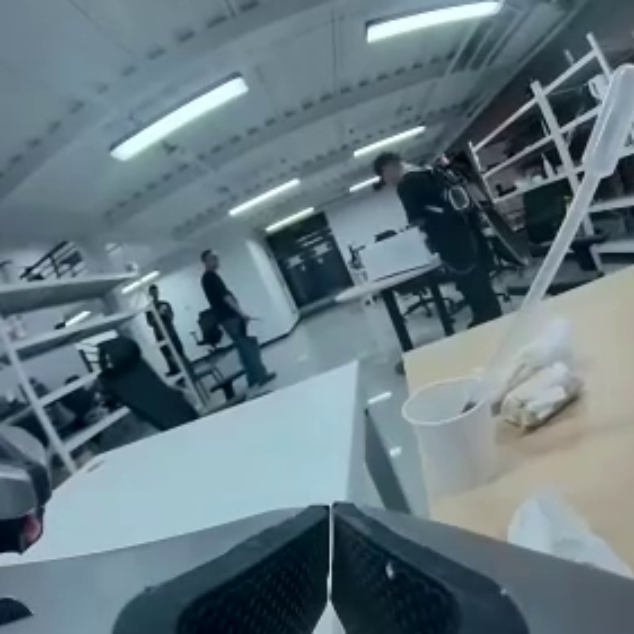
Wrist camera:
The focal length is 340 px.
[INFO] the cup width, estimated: 2.3 in
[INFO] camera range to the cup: 9.1 in
